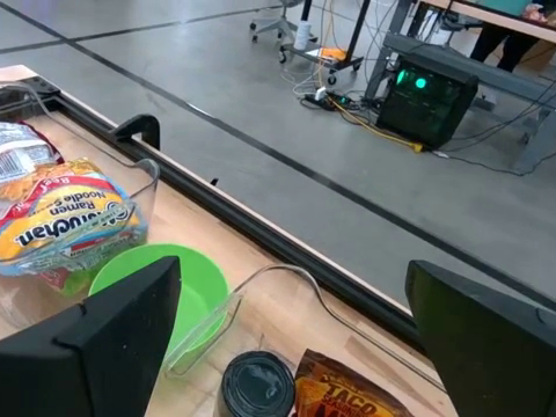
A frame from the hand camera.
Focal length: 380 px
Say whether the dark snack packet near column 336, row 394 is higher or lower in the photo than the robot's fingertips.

lower

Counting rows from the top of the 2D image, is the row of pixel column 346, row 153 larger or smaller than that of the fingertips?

smaller

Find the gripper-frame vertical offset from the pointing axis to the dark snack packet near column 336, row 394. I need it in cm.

14.9 down

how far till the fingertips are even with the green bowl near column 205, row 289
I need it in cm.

22.7

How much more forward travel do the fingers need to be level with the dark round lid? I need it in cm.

7.2

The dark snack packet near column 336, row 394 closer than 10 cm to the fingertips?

no

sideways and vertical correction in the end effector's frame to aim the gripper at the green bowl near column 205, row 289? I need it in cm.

6.6 left; 15.0 down

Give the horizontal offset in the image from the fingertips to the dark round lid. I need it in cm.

1.3 left

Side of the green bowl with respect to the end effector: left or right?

left

